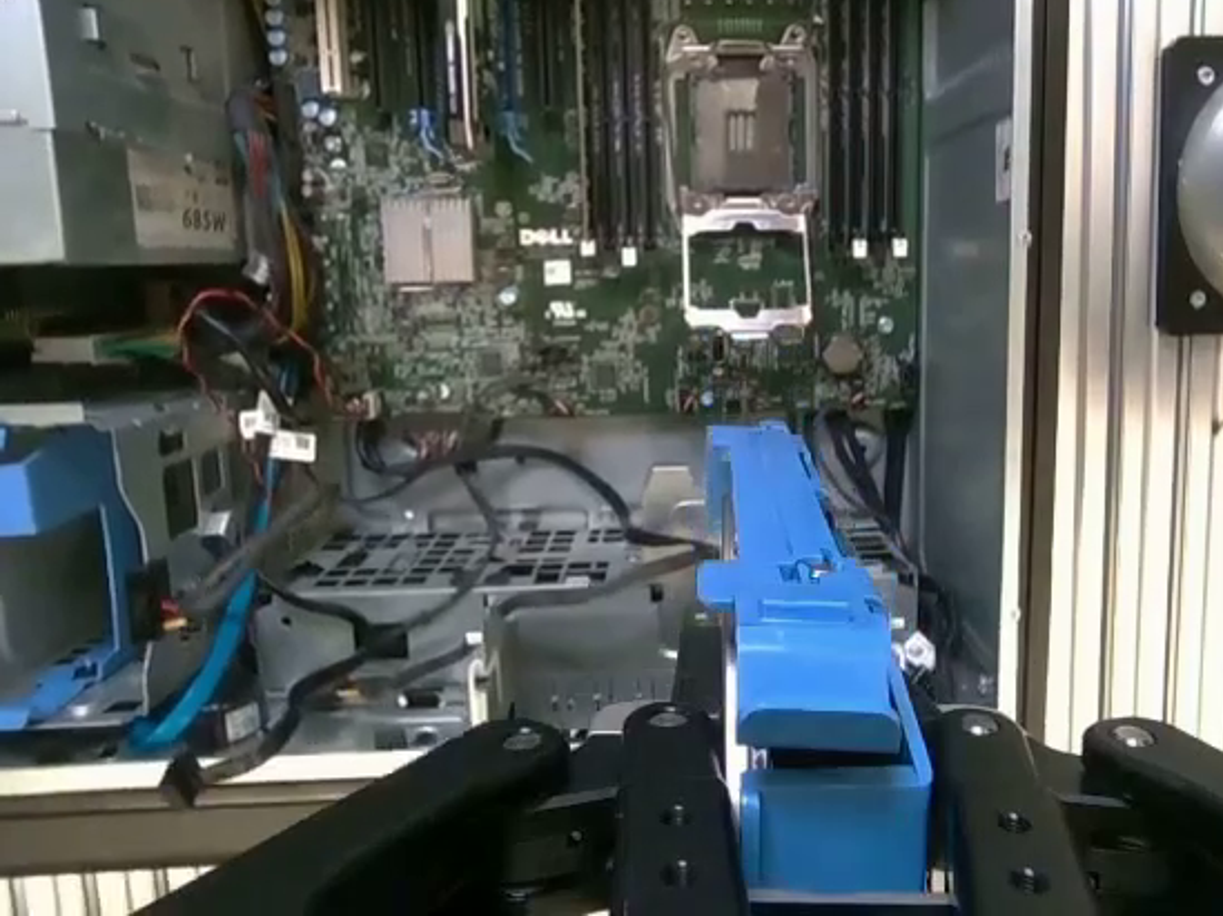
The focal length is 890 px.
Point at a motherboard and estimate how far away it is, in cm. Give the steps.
Position in the image: (602, 85)
Endpoints: (290, 131), (918, 131)
Span in pixels = 918 − 290 = 628 px
Actual span ≈ 31.5 cm
Distance from the camera = focal length × actual span ÷ span in pixels = 890 × 31.5 ÷ 628 = 44.6 cm
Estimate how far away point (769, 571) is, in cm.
14.1
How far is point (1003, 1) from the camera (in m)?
0.325
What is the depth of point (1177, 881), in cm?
10.4
